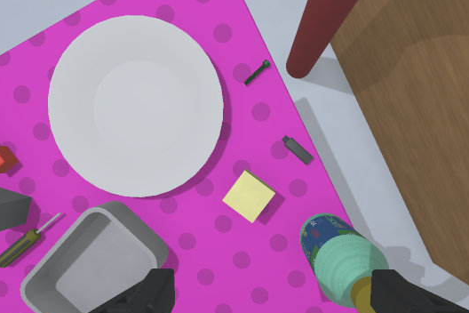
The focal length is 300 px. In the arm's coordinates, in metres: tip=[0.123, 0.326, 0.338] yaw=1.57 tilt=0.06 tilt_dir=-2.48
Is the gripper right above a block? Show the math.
Block: at (249, 196)
Spot straight below the gripper: (261, 195)
Error right in the picture: about -0.015 m
Error up in the picture: about -0.001 m
Picture right, in the arm's axes = (cos(yaw), sin(yaw)) = (cos(1.57), sin(1.57)) = (0.001, 1.000)
Picture up, in the arm's axes = (-sin(yaw), cos(yaw)) = (-1.000, 0.001)
Move = error right * picture right + error up * picture up = -0.015 * (0.001, 1.000) + (-0.001) * (-1.000, 0.001) = (0.001, -0.015) m
Goal = tip + move = (0.123, 0.326) + (0.001, -0.015) = (0.124, 0.311) m
Distance to move = sqrt(0.001^2 + (-0.015)^2) = 0.015 m
Lined up (within 0.02 m)? 0.015 < 0.02, so yes
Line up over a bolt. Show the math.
Bolt: at (258, 71)
Spot straight below the gripper: (261, 195)
Error right in the picture: about -0.004 m
Error up in the picture: about 0.152 m
Picture right, in the arm's axes = (cos(yaw), sin(yaw)) = (cos(1.57), sin(1.57)) = (0.001, 1.000)
Picture up, in the arm's axes = (-sin(yaw), cos(yaw)) = (-1.000, 0.001)
Move = error right * picture right + error up * picture up = -0.004 * (0.001, 1.000) + 0.152 * (-1.000, 0.001) = (-0.152, -0.004) m
Goal = tip + move = (0.123, 0.326) + (-0.152, -0.004) = (-0.029, 0.322) m
Distance to move = sqrt((-0.152)^2 + (-0.004)^2) = 0.152 m
Lined up already (within 0.02 m)? 0.152 >= 0.02, so no
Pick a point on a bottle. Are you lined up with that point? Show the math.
Bottle: at (342, 261)
Spot straight below the gripper: (261, 195)
Error right in the picture: about 0.070 m
Error up in the picture: about -0.045 m
Picture right, in the arm's axes = (cos(yaw), sin(yaw)) = (cos(1.57), sin(1.57)) = (0.001, 1.000)
Picture up, in the arm's axes = (-sin(yaw), cos(yaw)) = (-1.000, 0.001)
Move = error right * picture right + error up * picture up = 0.070 * (0.001, 1.000) + (-0.045) * (-1.000, 0.001) = (0.045, 0.070) m
Goal = tip + move = (0.123, 0.326) + (0.045, 0.070) = (0.168, 0.396) m
Distance to move = sqrt(0.045^2 + 0.070^2) = 0.083 m
Lined up (within 0.02 m)? 0.083 >= 0.02, so no
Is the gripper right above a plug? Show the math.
Plug: at (297, 149)
Spot straight below the gripper: (261, 195)
Error right in the picture: about 0.046 m
Error up in the picture: about 0.054 m
Picture right, in the arm's axes = (cos(yaw), sin(yaw)) = (cos(1.57), sin(1.57)) = (0.001, 1.000)
Picture up, in the arm's axes = (-sin(yaw), cos(yaw)) = (-1.000, 0.001)
Move = error right * picture right + error up * picture up = 0.046 * (0.001, 1.000) + 0.054 * (-1.000, 0.001) = (-0.054, 0.046) m
Goal = tip + move = (0.123, 0.326) + (-0.054, 0.046) = (0.069, 0.372) m
Distance to move = sqrt((-0.054)^2 + 0.046^2) = 0.071 m
Lined up (within 0.02 m)? 0.071 >= 0.02, so no
